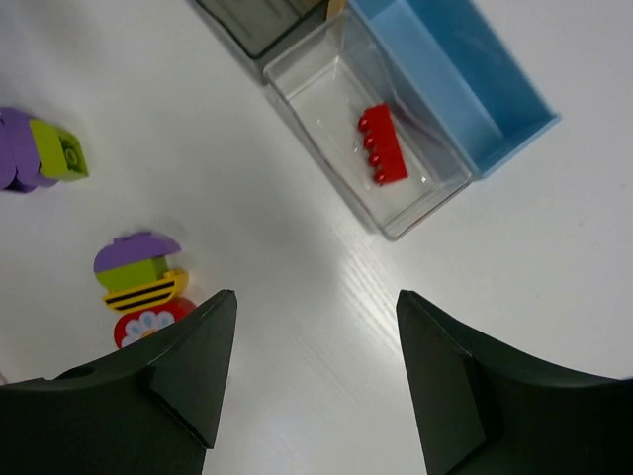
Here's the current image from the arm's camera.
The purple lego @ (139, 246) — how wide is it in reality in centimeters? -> Roughly 2.2 cm.
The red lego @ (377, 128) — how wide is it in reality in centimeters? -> Roughly 2.7 cm.
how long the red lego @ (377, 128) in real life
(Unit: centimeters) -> Probably 6.3 cm.
